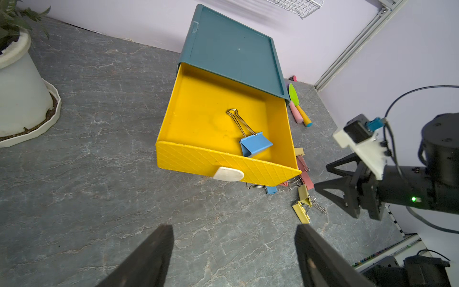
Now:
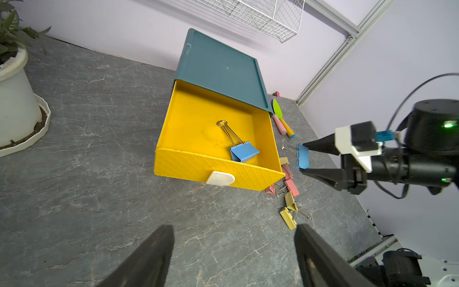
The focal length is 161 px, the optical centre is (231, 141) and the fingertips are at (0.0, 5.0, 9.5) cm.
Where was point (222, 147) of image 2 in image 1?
[232, 138]
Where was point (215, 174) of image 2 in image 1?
[222, 170]
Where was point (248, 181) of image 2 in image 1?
[259, 177]
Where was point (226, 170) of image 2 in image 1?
[234, 166]
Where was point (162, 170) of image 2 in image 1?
[165, 164]
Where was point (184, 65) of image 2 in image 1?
[190, 46]
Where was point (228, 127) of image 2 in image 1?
[238, 116]
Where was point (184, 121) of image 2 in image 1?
[191, 110]
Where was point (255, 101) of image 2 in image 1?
[269, 87]
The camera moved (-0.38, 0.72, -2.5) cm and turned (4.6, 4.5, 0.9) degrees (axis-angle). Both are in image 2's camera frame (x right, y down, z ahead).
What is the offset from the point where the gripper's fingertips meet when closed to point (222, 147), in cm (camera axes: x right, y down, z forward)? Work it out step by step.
In image 1: (232, 138)
Lens distortion: small
Without the rotation = (232, 138) rotated by (-4.6, -4.5, -0.9) degrees = (219, 151)
Disparity in y = 151 - 147 = 4 px, too small to triangulate
Depth ≈ 28.7 cm
Right of the camera = (x - centre x) × depth / focal length = (222 - 231) × 28.7 / 161 = -1.6 cm
Down from the camera = (y - centre y) × depth / focal length = (147 - 141) × 28.7 / 161 = 1.1 cm
Offset = (right, down, depth) - fingertips = (-1.6, 1.1, 28.7) - (0.0, 5.0, 9.5) = (-1.6, -3.9, 19.2) cm
Between the fingers? no
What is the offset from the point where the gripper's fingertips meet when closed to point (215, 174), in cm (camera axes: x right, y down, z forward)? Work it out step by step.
In image 1: (222, 170)
Lens distortion: small
Without the rotation = (222, 170) rotated by (-4.6, -4.5, -0.9) degrees = (210, 184)
Disparity in y = 184 - 174 = 10 px
Pixels from centre = 184 - 141 = 43 px
Depth = (focal length × move down - pixels from centre × move ahead) / disparity = (161 × 0.72 - 43 × (-2.5)) / 10 = (115.92 - (-107.5)) / 10 = 223.42 / 10 = 22.3 cm
Right of the camera ≈ -2.2 cm
Down from the camera ≈ 4.3 cm
Offset = (right, down, depth) - fingertips = (-2.2, 4.3, 22.3) - (0.0, 5.0, 9.5) = (-2.2, -0.7, 12.8) cm
Between the fingers? no
